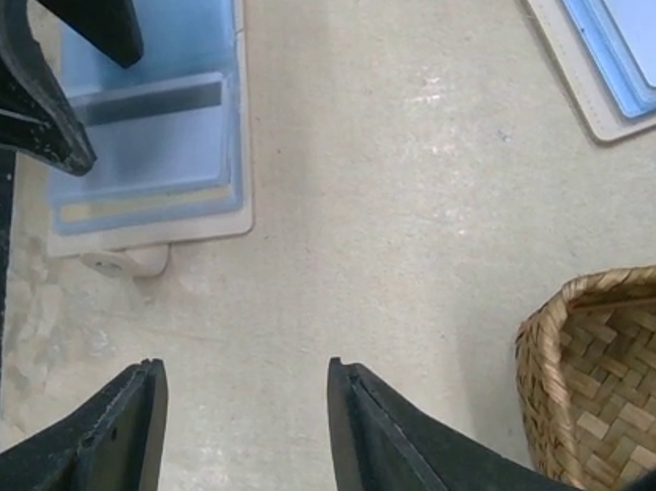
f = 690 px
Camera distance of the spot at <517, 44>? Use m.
0.300m
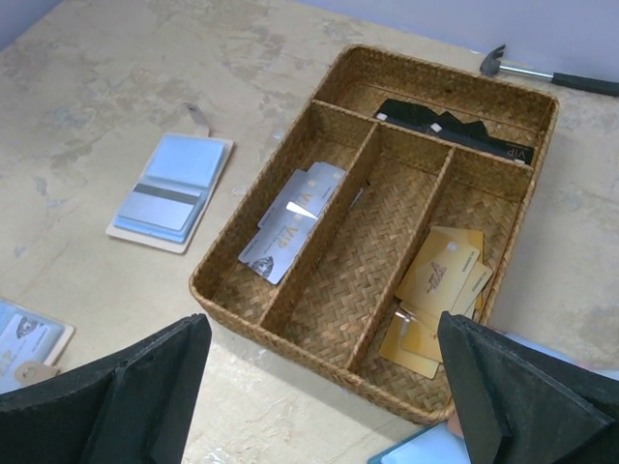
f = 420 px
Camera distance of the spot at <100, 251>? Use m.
0.497m
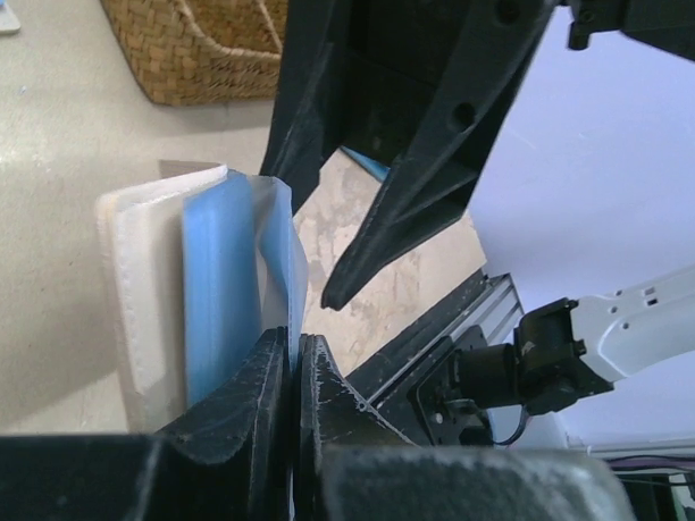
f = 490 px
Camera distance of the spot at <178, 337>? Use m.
0.103m
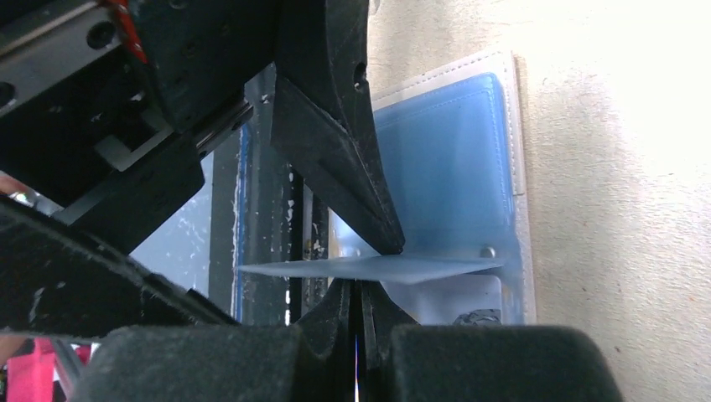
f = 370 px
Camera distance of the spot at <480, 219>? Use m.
0.142m
